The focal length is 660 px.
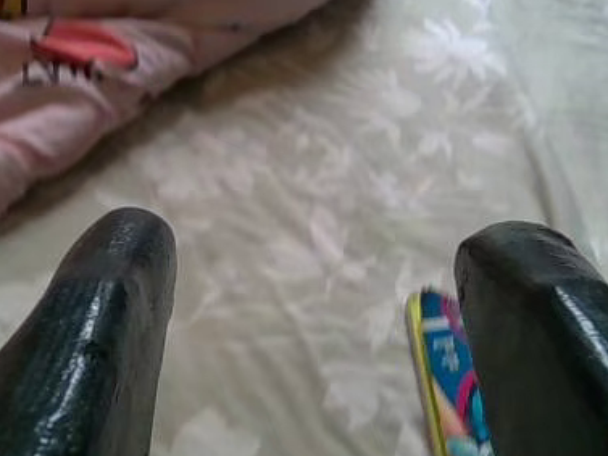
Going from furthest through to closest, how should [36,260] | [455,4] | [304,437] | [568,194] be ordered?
1. [455,4]
2. [568,194]
3. [36,260]
4. [304,437]

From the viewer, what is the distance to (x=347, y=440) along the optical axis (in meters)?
0.33

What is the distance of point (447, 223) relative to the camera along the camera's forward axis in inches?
17.74

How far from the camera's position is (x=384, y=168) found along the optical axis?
474mm

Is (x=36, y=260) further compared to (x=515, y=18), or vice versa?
(x=515, y=18)

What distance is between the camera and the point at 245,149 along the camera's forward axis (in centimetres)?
45.5

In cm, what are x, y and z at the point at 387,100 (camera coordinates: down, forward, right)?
(-10.2, 52.5, 6.7)

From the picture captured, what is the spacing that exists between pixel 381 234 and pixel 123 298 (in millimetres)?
367

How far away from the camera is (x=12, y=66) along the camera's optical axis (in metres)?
0.38

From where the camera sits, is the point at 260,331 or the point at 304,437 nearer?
the point at 304,437

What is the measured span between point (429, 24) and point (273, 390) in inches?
15.85

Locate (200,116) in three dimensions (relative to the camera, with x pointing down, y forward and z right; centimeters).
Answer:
(-8.0, 46.6, -7.6)

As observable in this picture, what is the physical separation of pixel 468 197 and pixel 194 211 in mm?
198

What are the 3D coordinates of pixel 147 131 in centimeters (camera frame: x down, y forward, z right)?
(-6.7, 44.4, -10.9)

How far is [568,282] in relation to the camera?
77 mm

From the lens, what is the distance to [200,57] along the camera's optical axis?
18.57 inches

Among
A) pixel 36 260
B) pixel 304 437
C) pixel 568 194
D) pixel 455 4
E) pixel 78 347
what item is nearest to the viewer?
pixel 78 347

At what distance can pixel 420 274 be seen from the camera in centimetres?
41.6

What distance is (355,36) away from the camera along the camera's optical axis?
1.879ft

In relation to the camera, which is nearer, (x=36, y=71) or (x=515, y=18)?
(x=36, y=71)

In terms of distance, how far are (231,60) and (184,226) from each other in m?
0.18

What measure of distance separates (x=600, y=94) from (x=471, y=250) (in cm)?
56.1

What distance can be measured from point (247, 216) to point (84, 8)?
7.31 inches
